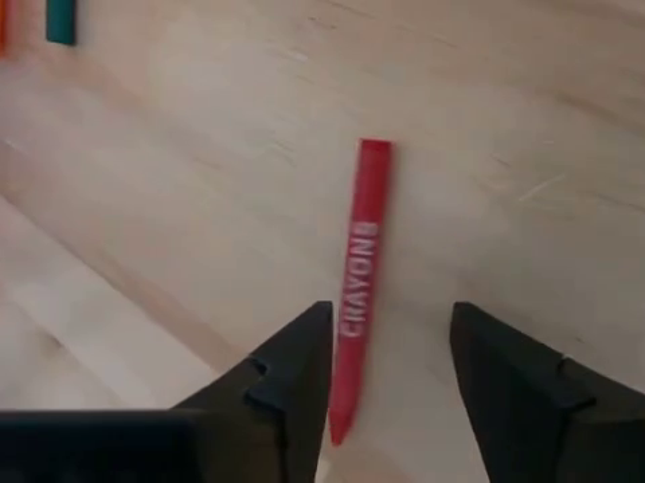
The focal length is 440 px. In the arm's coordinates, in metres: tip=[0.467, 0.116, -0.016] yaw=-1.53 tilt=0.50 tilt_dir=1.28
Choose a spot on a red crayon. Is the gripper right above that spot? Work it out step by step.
Red crayon: pixel (359, 287)
Spot straight below the gripper: (399, 319)
Error right in the picture ≈ -0.003 m
Error up in the picture ≈ 0.012 m
Picture right, in the arm's axes = (cos(yaw), sin(yaw)) = (cos(-1.53), sin(-1.53)) = (0.041, -0.999)
Picture up, in the arm's axes = (-sin(yaw), cos(yaw)) = (0.999, 0.041)
Move = error right · picture right + error up · picture up = -0.003 · (0.041, -0.999) + 0.012 · (0.999, 0.041) = (0.012, 0.003) m
New position = tip + move = (0.467, 0.116) + (0.012, 0.003) = (0.479, 0.119) m
Length of the move = √(0.012² + 0.003²) = 0.012 m
Lined up (within 0.02 m)? 0.012 < 0.02, so yes
